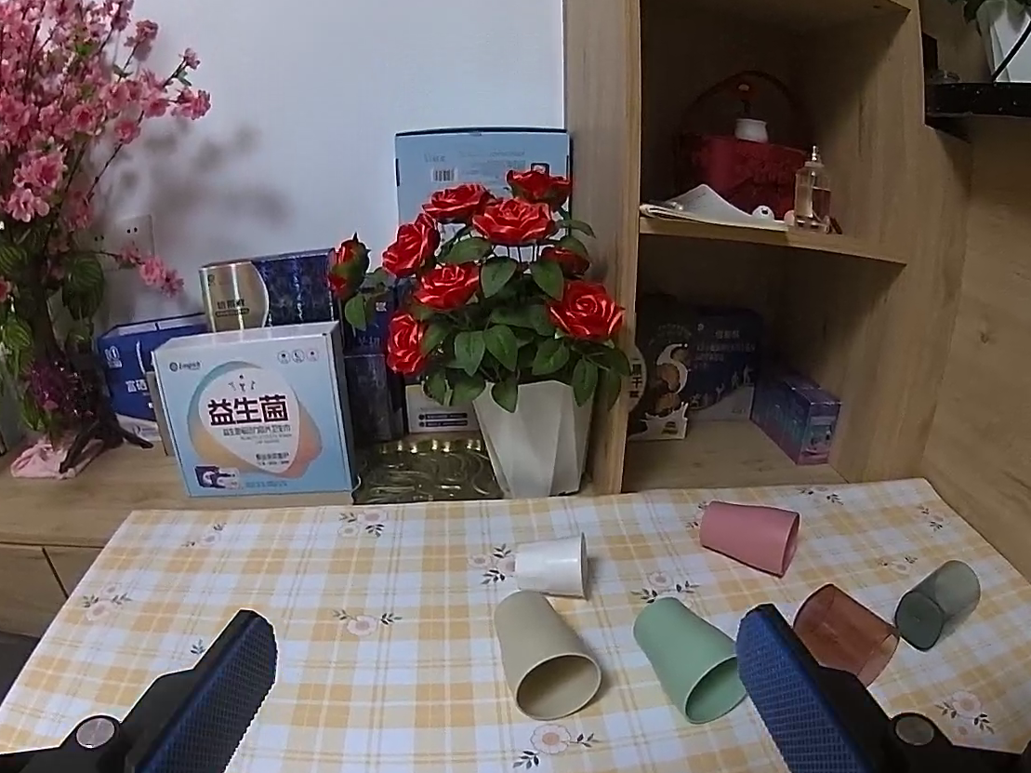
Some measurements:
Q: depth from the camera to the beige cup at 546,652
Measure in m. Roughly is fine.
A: approx. 0.41 m
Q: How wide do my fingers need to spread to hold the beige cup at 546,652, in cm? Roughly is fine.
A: approx. 7 cm
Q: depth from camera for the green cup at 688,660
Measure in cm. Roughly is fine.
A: approx. 41 cm
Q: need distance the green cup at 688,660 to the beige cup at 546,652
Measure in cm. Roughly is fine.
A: approx. 11 cm
